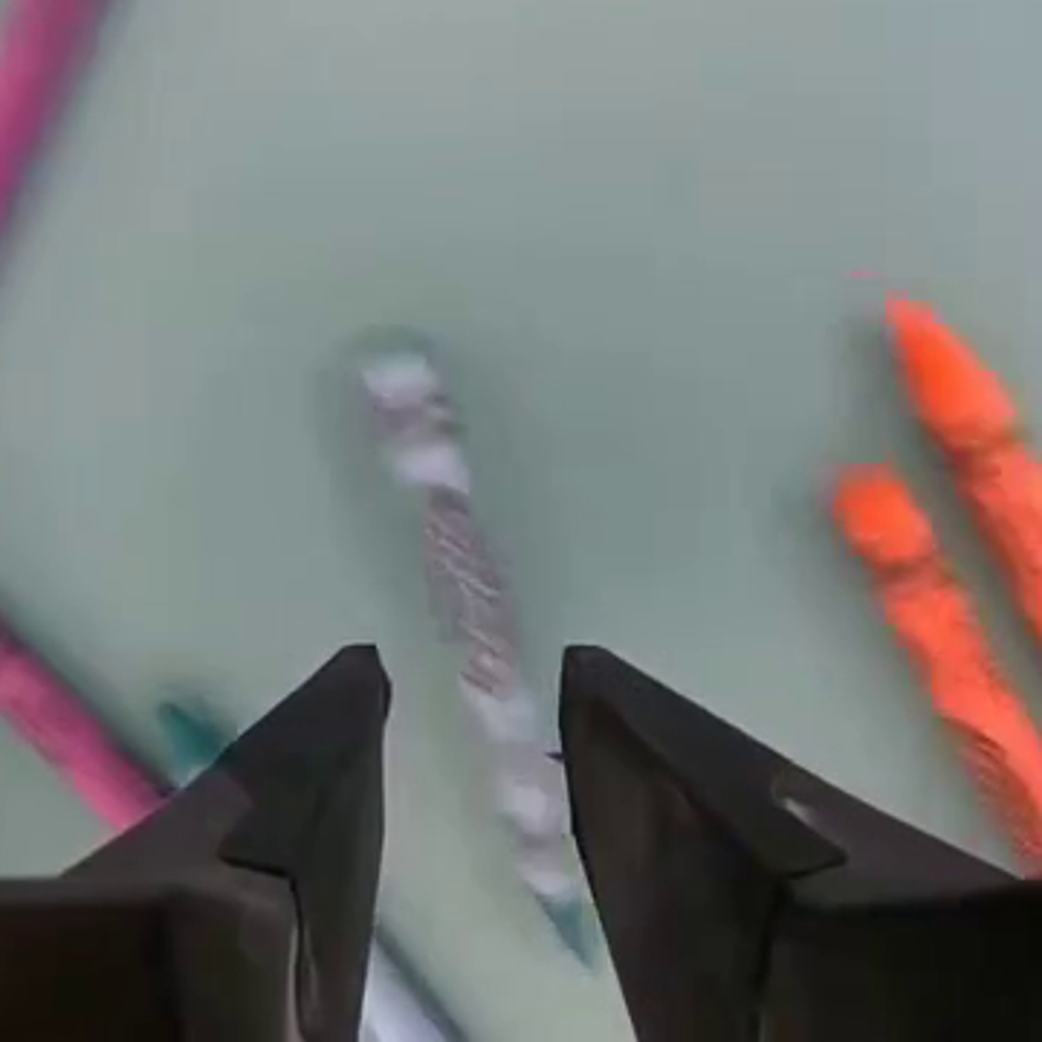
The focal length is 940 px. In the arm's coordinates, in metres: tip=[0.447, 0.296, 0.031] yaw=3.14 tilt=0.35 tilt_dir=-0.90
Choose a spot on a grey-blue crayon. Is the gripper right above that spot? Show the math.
Grey-blue crayon: at (461, 591)
Going straight down, the gripper lands at: (484, 670)
Error right in the picture ≈ -0.003 m
Error up in the picture ≈ 0.010 m
Picture right, in the arm's axes = (cos(yaw), sin(yaw)) = (cos(3.14), sin(3.14)) = (-1.000, 0.002)
Picture up, in the arm's axes = (-sin(yaw), cos(yaw)) = (-0.002, -1.000)
Move = error right · picture right + error up · picture up = -0.003 · (-1.000, 0.002) + 0.010 · (-0.002, -1.000) = (0.003, -0.010) m
New position = tip + move = (0.447, 0.296) + (0.003, -0.010) = (0.450, 0.286) m
Distance to move = √(0.003² + (-0.010)²) = 0.010 m
Lined up (within 0.02 m)? 0.010 < 0.02, so yes
